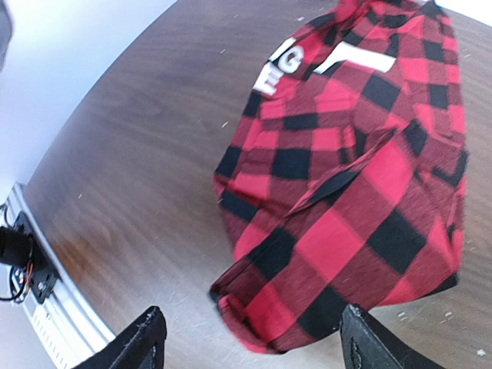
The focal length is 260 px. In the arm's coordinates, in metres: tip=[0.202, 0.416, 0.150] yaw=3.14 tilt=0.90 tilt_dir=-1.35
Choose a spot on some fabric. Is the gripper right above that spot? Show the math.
Fabric: at (340, 182)
Going straight down, the gripper lands at: (291, 310)
Offset right in the picture ≈ 0.048 m
Offset up in the picture ≈ 0.092 m
Picture right, in the arm's axes = (cos(yaw), sin(yaw)) = (cos(3.14), sin(3.14)) = (-1.000, 0.002)
Picture up, in the arm's axes = (-sin(yaw), cos(yaw)) = (-0.002, -1.000)
Move = offset right * picture right + offset up * picture up = 0.048 * (-1.000, 0.002) + 0.092 * (-0.002, -1.000) = (-0.048, -0.092) m
New position = tip + move = (0.202, 0.416) + (-0.048, -0.092) = (0.154, 0.324) m
Length of the move = sqrt((-0.048)^2 + (-0.092)^2) = 0.104 m
Lined up (within 0.02 m)? 0.104 >= 0.02, so no
